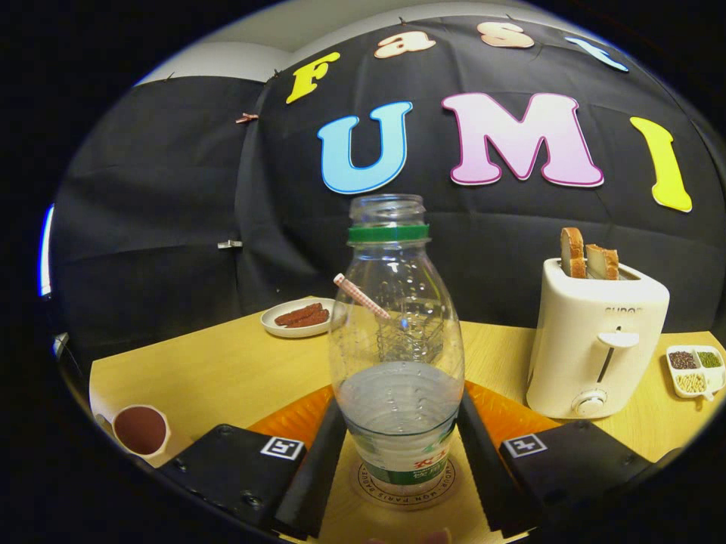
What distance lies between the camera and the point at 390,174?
576 mm

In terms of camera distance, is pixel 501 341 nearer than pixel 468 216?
Yes

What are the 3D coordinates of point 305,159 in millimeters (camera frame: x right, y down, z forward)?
(-211, -439, 759)

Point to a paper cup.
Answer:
(140,431)

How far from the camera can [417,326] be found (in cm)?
8.9

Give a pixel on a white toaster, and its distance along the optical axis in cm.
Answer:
(597,340), 10.5 cm

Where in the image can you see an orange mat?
[291, 419]

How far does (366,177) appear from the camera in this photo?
0.621 metres

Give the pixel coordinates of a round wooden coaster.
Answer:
(365,483)

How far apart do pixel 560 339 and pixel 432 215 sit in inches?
17.53

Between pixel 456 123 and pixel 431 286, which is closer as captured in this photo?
pixel 431 286

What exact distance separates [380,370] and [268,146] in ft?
3.709

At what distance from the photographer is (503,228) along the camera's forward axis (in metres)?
0.434

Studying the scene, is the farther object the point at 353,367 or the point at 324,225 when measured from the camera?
the point at 324,225

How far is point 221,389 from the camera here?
0.276m

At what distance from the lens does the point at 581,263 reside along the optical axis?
0.522 ft

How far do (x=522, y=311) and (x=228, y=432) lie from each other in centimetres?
53.3

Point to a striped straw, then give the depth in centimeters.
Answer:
(361, 296), 9.3 centimeters

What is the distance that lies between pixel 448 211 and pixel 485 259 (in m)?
0.143

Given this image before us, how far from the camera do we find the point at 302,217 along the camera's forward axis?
80.8 centimetres

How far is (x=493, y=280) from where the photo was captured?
0.465 metres

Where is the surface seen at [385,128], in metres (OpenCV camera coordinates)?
(0.041, -0.445, 0.560)

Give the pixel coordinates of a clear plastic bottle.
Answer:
[397, 363]
